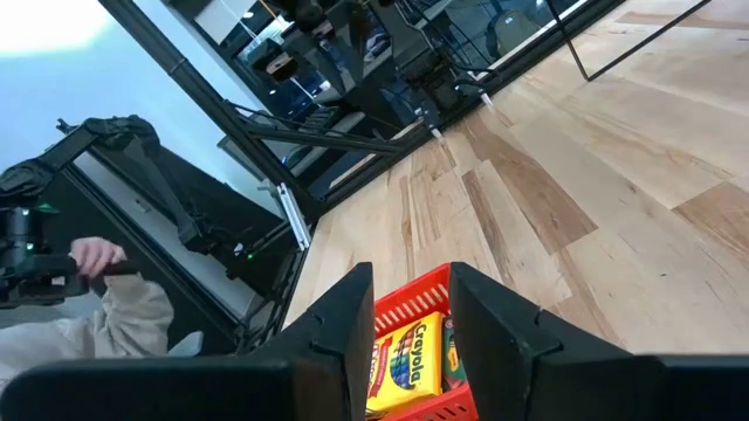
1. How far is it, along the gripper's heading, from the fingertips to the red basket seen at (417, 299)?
169mm
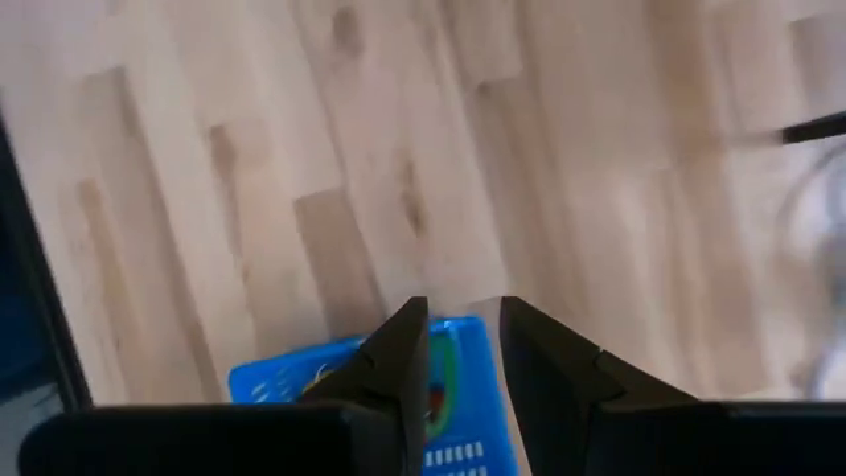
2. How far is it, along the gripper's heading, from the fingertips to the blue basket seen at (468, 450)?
127mm
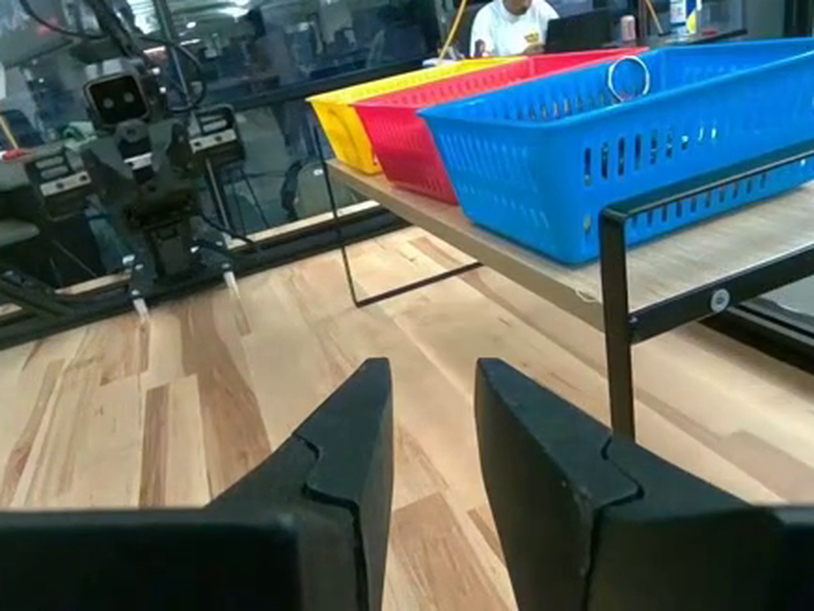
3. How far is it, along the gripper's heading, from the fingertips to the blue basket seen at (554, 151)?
104mm
